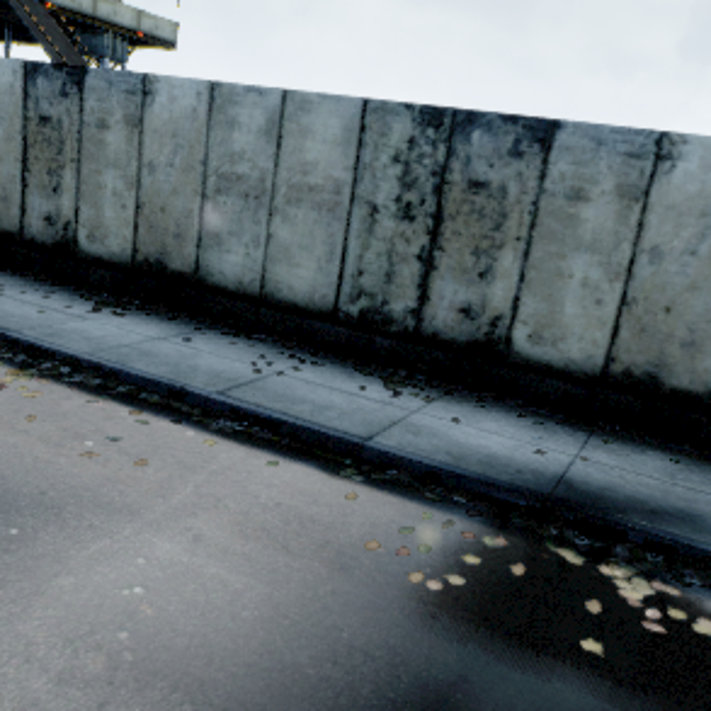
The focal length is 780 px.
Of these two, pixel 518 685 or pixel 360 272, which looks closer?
pixel 518 685

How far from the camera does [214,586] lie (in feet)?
16.7

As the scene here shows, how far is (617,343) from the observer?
9377 millimetres

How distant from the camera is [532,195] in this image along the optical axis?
31.3 ft

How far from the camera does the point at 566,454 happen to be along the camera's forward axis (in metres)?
8.26

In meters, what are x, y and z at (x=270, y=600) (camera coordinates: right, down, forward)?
(-0.56, 1.62, 5.01)

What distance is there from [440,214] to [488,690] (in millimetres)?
6756

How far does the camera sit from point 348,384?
964 cm

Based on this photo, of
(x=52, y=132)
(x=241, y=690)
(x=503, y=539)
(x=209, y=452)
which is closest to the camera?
(x=241, y=690)

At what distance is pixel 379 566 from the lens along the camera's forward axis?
18.6 feet

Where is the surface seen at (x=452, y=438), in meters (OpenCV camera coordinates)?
(1.02, 0.89, 8.23)

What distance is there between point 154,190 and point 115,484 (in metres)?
6.72

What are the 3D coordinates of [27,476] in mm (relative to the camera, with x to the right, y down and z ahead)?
(-2680, 999, 6222)

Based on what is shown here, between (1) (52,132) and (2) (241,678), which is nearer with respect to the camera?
(2) (241,678)

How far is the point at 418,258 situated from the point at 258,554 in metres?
5.64

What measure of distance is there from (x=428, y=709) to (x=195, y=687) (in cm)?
128

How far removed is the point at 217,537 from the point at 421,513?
1.89 meters

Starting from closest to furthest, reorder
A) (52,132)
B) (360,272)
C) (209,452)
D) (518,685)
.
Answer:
1. (518,685)
2. (209,452)
3. (360,272)
4. (52,132)

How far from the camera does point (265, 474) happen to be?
23.0ft

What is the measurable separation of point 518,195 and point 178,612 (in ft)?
22.3

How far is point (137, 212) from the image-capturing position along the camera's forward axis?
39.8 ft

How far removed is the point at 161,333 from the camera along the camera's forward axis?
10713 mm

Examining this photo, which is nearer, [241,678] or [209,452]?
[241,678]
